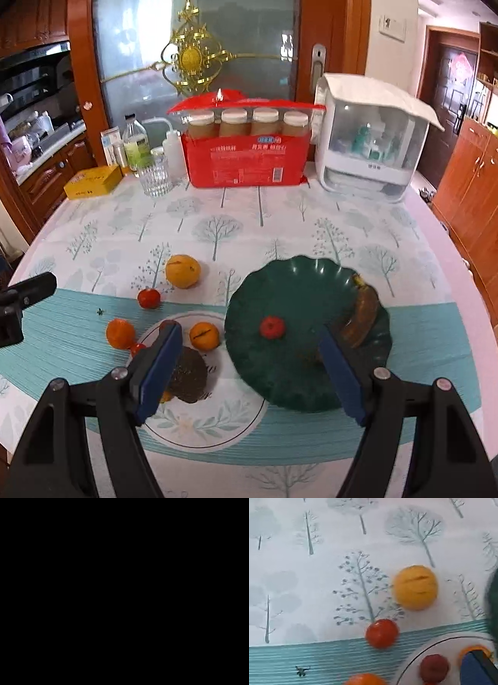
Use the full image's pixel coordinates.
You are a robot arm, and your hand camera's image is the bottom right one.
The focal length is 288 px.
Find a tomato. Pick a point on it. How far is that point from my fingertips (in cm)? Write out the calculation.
Where the fingertips would meet: at (338, 645), depth ≈ 13.1 cm
Tomato: at (382, 633), depth ≈ 30.0 cm
Forward = object depth − fingertip depth = 30.0 − 13.1 = 16.9 cm
Right of the fingertips ≈ 4.6 cm
Down from the fingertips ≈ 3.2 cm
Straight-line distance = √(forward² + right² + down²) = √(16.9² + 4.6² + 3.2²) = 17.8 cm
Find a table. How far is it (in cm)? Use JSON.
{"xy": [271, 544], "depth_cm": 41.7}
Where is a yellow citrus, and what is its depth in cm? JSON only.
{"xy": [414, 587], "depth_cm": 30.9}
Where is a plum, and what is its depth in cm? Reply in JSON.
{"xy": [435, 668], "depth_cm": 27.3}
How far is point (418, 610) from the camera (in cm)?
32.8
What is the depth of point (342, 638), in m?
0.327
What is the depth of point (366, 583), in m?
0.370
